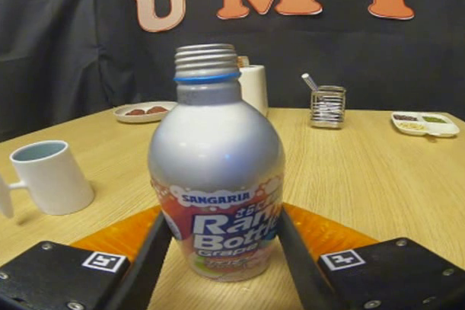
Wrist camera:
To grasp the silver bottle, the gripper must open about 6.0 centimeters.
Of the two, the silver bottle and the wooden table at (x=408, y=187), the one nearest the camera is the silver bottle.
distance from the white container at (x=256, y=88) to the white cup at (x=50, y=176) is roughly 44.8 centimeters
